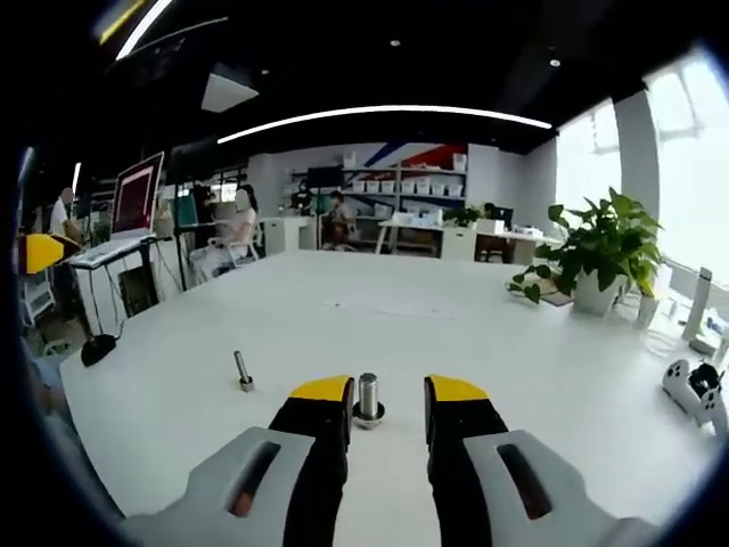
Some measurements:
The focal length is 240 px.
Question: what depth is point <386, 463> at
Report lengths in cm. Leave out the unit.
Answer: 18

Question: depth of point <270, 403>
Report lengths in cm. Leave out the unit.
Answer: 24

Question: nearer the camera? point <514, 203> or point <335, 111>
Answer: point <335, 111>

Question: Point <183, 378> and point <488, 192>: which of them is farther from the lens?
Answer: point <488, 192>

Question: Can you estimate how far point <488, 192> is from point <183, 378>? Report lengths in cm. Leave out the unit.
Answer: 475

